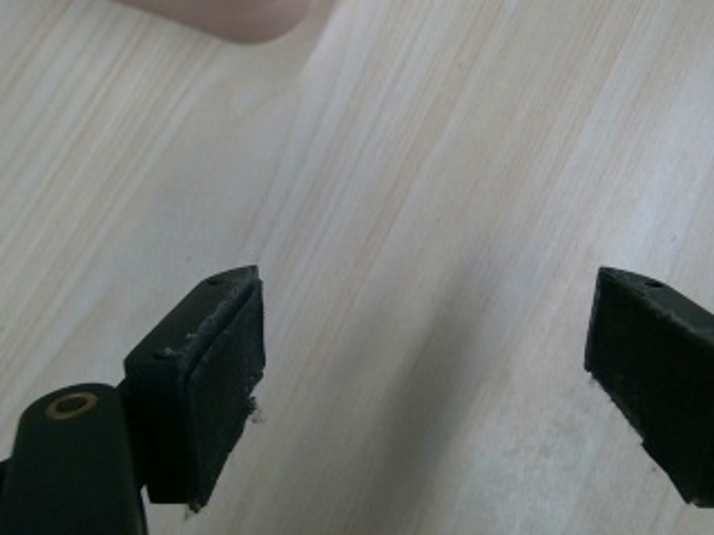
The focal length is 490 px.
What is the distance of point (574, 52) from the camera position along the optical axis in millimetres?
153

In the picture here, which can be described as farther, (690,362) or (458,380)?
(458,380)

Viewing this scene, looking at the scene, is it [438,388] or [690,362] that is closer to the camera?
[690,362]

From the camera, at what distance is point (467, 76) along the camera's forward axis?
0.504ft

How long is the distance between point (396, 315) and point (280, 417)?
45 millimetres

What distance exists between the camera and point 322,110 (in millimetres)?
155

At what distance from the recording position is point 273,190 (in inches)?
5.99

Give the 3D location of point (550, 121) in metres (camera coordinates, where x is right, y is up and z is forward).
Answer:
(0.061, 0.047, 0.150)

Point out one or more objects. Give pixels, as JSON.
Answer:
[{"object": "dish", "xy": [228, 14]}]

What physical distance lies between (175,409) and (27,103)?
0.465ft

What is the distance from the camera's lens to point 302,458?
14.2cm

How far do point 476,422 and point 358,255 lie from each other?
6.1 centimetres

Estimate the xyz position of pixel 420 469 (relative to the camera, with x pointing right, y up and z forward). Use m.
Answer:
(0.019, -0.059, 0.139)

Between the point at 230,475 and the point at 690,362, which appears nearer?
the point at 690,362

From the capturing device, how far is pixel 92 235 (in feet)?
0.503

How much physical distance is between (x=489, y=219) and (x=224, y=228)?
0.268ft

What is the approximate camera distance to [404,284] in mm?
146

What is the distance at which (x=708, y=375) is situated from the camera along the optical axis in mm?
67
